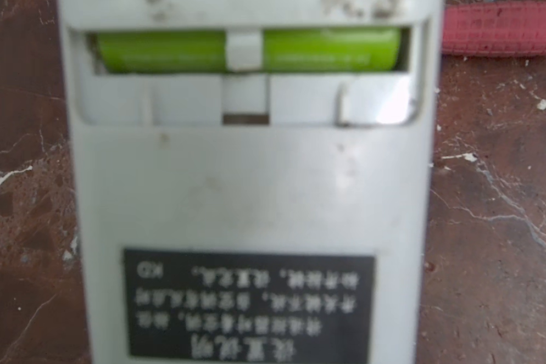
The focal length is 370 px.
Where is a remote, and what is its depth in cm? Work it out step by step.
Location: (245, 188)
Edge pixels: (73, 164), (431, 164)
Span in pixels = 431 - 73 = 358 px
True span: about 5.1 cm
Distance = focal length * true span / span in pixels = 370 * 5.1 / 358 = 5.3 cm
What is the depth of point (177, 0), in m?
0.048
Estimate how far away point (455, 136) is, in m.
0.177
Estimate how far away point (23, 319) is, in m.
0.219
